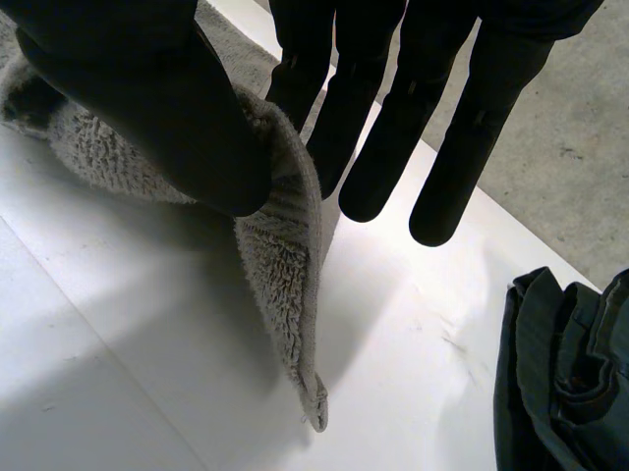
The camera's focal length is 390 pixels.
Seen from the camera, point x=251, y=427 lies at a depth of 13 centimetres.
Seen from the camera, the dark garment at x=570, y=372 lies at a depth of 23 centimetres.
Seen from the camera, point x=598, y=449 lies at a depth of 17 centimetres.
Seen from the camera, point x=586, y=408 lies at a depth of 19 centimetres.
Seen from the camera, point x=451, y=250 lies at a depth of 31 centimetres.
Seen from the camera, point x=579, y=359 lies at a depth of 23 centimetres.
